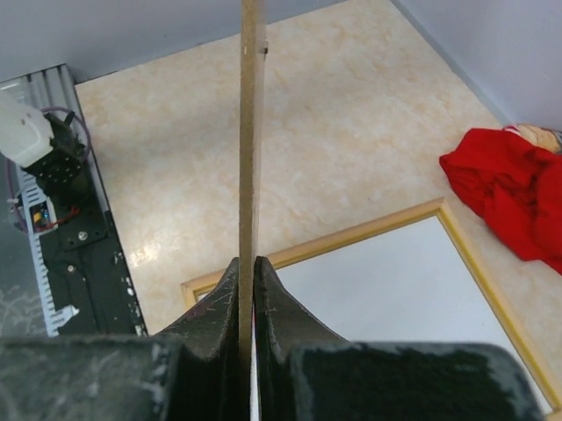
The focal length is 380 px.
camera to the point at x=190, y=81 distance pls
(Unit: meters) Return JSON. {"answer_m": 0.738}
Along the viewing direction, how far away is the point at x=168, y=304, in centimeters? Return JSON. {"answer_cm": 54.8}
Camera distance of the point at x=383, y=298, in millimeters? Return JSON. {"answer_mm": 566}
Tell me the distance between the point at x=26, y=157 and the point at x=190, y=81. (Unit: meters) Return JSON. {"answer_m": 0.355}
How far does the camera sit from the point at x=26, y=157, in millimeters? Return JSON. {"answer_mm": 477}
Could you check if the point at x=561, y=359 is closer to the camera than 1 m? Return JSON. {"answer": true}
